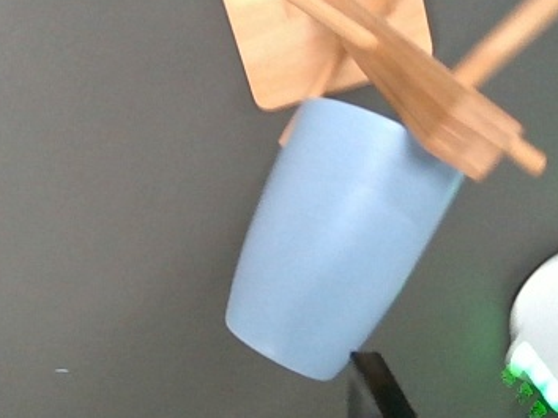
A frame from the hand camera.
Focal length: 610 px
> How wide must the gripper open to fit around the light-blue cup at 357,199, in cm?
6.9
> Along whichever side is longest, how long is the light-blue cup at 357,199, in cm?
11.2
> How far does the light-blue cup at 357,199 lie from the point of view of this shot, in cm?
24.1
